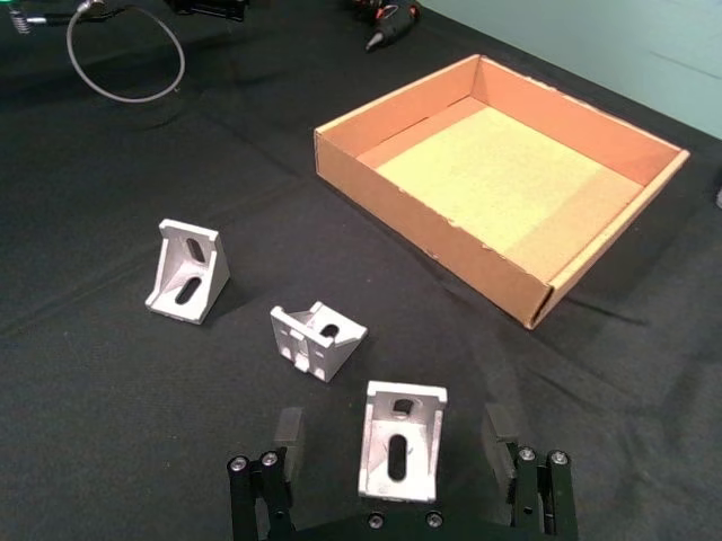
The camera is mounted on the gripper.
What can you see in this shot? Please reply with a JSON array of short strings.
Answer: ["three silver metal brackets", "open cardboard box", "black gripper fingers", "black cloth", "looped grey cable", "dark tool with a pointed tip", "pale blue-green surface"]
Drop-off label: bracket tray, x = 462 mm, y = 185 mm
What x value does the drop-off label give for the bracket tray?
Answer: 462 mm
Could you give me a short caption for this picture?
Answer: Robot gripper near metal brackets and a box
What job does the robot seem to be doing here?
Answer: Picking up metal brackets, perhaps to box them
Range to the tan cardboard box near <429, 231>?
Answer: 28.9 centimetres
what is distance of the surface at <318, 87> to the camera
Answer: 44.0 centimetres
